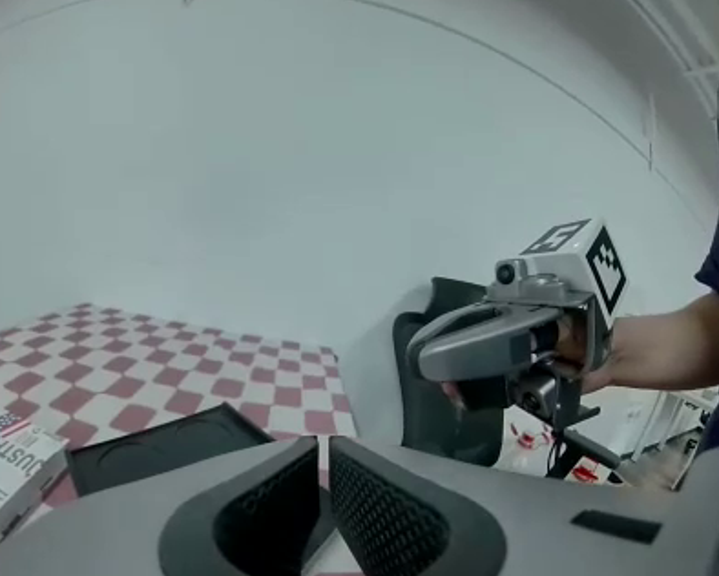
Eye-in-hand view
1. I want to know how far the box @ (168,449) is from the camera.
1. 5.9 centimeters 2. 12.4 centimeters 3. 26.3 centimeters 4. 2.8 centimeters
3
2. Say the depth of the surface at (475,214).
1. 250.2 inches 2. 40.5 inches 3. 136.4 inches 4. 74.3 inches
2
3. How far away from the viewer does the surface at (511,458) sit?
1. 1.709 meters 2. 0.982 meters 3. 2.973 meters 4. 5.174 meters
2
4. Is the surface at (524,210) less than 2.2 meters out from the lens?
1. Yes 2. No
1
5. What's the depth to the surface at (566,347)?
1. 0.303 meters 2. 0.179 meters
2
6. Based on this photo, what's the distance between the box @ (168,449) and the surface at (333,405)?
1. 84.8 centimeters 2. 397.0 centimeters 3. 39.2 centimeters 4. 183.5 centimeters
3
